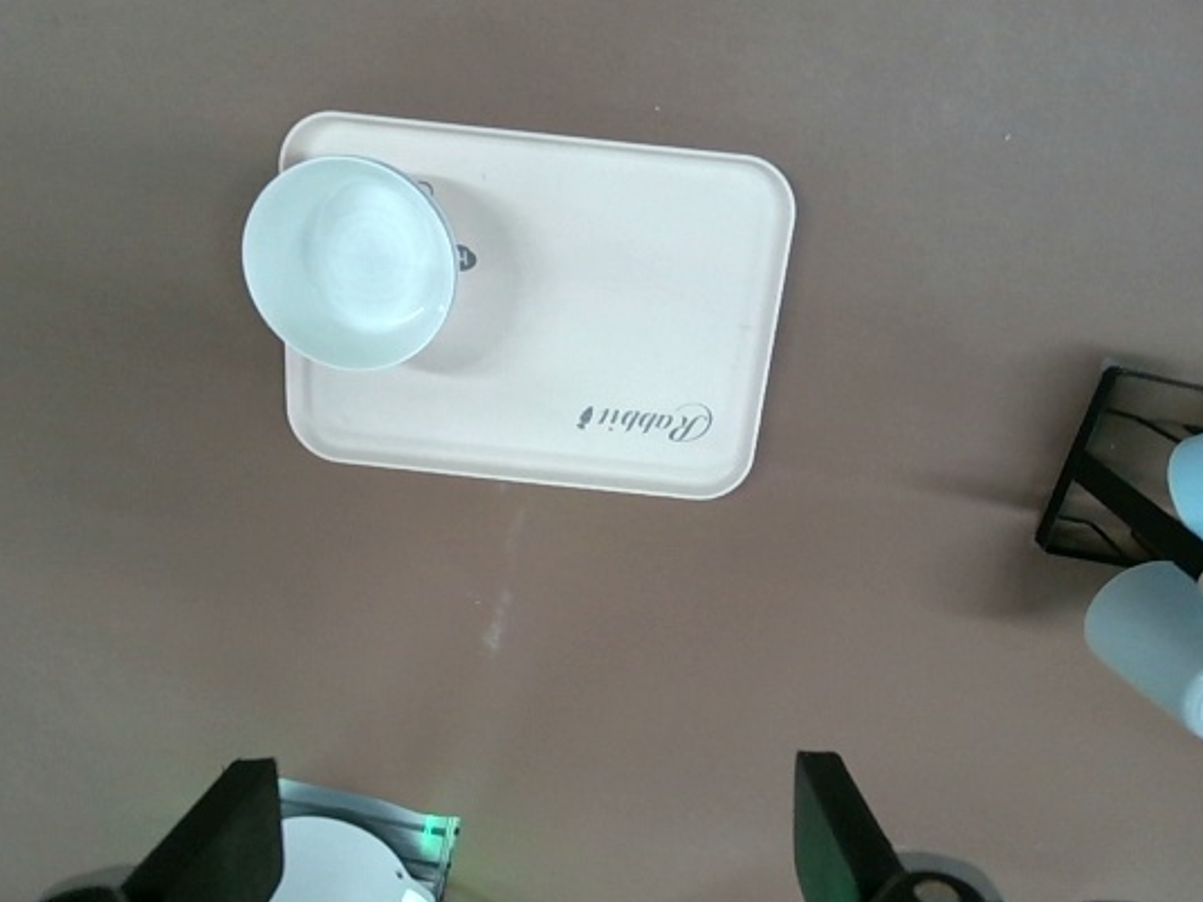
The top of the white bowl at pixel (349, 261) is 53 mm above the work surface.
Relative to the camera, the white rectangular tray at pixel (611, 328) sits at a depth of 550 mm.
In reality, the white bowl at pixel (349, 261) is 119 mm wide.
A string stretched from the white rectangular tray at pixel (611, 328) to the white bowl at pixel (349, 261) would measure 165 mm.
